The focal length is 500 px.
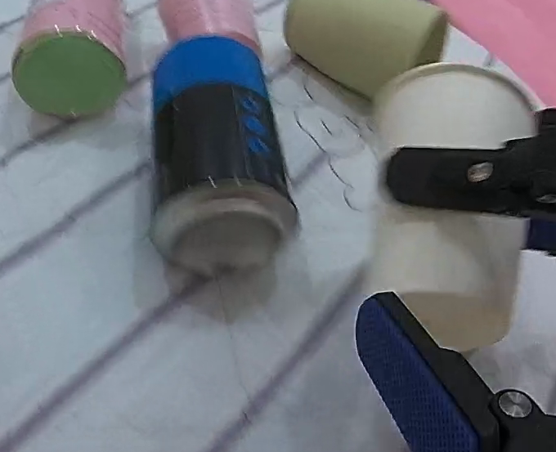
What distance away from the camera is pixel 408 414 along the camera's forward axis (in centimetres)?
9.5

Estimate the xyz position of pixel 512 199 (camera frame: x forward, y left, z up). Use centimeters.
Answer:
(13.3, -6.8, 0.5)

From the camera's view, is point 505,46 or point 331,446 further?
point 505,46

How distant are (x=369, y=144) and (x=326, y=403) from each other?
0.546 feet

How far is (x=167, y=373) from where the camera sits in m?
0.199

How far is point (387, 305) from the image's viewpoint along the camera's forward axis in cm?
11.1

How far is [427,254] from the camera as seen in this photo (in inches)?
6.18

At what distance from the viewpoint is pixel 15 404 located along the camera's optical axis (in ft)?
0.571

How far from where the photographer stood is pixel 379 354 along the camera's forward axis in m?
0.109

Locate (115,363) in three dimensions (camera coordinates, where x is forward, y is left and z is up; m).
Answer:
(0.196, 0.064, -0.059)

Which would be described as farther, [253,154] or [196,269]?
[196,269]

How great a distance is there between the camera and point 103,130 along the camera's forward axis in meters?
0.275

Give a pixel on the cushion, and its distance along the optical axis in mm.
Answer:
[156,431], 184 mm

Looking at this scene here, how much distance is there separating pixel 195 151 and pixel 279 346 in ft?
0.302

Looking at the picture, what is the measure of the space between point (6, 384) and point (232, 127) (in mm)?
145

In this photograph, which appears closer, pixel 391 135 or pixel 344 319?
pixel 391 135

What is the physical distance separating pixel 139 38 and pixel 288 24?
11.0 cm

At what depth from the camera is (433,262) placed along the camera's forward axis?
6.13 inches
